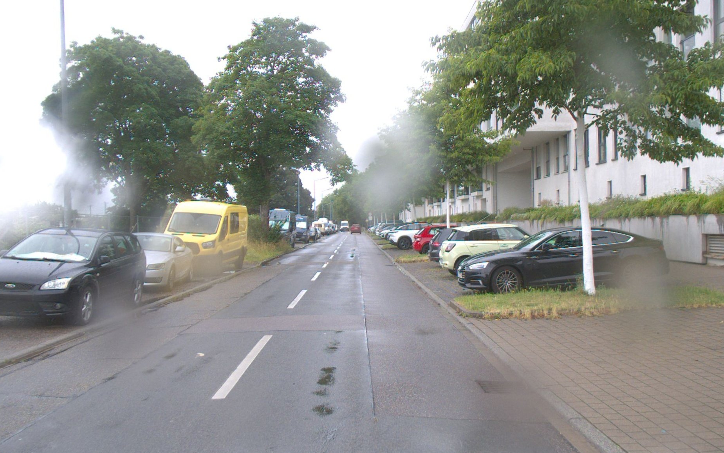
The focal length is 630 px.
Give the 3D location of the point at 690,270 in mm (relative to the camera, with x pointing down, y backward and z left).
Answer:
(1131, -16935, -8887)

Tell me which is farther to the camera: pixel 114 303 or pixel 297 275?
pixel 297 275

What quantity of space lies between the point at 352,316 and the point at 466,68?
446 centimetres

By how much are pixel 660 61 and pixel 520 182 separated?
48.2 meters

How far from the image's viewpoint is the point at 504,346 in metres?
8.39

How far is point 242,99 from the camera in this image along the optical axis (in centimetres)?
3538

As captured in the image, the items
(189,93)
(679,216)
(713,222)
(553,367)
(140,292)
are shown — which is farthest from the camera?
(189,93)

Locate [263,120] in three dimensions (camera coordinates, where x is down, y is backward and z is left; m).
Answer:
(-5.67, -35.57, 5.53)

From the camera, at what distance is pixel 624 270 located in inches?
539

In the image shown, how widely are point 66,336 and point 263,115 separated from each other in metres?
26.6

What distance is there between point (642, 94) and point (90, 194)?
5482 centimetres

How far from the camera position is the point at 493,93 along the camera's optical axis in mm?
11001

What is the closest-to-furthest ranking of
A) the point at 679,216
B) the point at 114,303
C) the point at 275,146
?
the point at 114,303 → the point at 679,216 → the point at 275,146

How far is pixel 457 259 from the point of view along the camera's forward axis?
60.0 feet

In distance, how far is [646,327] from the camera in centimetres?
912

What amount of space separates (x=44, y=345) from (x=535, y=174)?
135 ft

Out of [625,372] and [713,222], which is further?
[713,222]

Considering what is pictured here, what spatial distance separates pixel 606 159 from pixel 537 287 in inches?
892

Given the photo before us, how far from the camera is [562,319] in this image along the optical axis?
1013 centimetres

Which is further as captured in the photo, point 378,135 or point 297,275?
point 378,135

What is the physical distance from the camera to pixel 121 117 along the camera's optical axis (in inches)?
1862

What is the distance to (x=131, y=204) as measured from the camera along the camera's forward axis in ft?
169

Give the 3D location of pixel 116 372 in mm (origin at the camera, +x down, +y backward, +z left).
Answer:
(1567, -7171, 2770)
